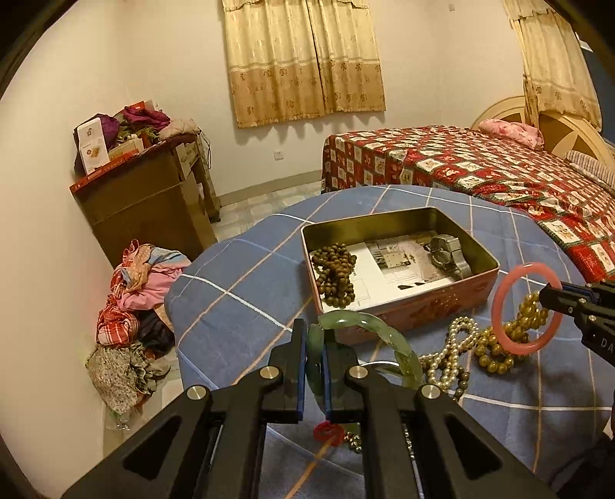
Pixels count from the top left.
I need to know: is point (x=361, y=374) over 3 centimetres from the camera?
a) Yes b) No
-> a
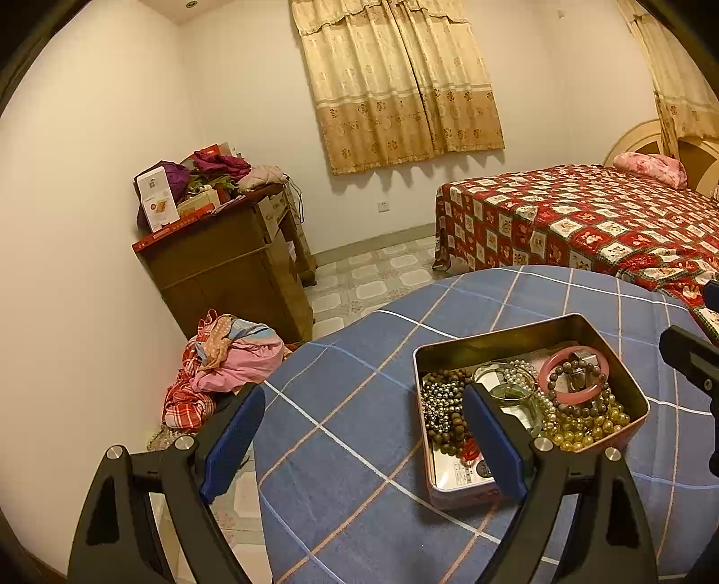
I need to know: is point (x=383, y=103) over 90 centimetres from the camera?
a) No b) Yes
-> b
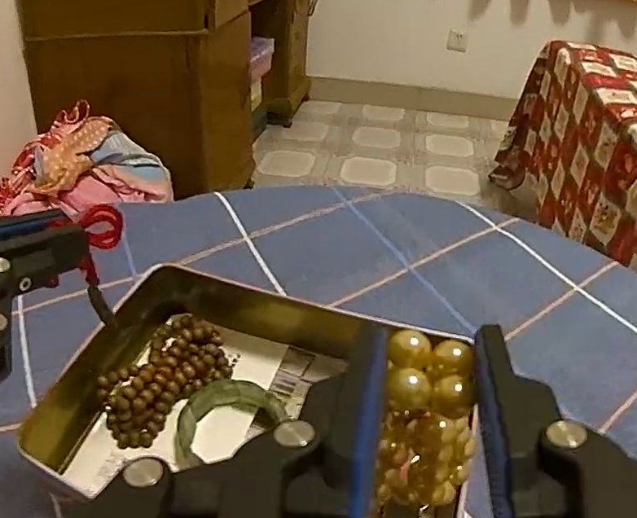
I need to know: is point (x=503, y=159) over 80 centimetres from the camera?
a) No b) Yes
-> b
